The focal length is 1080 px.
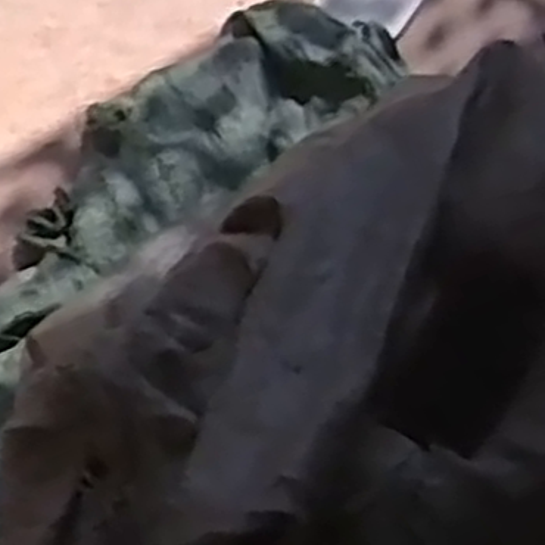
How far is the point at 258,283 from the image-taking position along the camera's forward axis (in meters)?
0.926

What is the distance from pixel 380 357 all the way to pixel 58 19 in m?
0.846

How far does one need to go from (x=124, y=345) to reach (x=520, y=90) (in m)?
0.437

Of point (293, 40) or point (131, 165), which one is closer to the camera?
point (131, 165)

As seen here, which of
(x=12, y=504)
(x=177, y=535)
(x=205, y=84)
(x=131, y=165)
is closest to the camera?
(x=177, y=535)

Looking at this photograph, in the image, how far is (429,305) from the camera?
36.41 inches

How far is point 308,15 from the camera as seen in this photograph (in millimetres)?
1471

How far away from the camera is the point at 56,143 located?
4.313 ft

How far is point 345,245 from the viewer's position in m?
0.917

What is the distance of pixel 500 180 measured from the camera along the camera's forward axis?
0.937 metres

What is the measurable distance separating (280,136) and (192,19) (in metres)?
0.265

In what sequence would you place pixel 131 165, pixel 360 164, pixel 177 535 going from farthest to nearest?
pixel 131 165
pixel 360 164
pixel 177 535

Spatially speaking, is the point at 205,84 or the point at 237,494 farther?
the point at 205,84

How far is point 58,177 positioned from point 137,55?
265 millimetres

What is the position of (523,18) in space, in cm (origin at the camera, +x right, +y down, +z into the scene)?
(35.6, -36.0, 156.0)

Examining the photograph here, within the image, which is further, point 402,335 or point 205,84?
point 205,84

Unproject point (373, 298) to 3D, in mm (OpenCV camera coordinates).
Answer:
(84, 22, 904)

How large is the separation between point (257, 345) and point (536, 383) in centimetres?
23.5

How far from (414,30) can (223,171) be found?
1.402 ft

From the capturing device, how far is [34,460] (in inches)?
33.09

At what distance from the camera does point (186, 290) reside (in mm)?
936

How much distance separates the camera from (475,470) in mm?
858

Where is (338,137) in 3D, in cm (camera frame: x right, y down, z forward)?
(6.2, -12.9, 104.2)
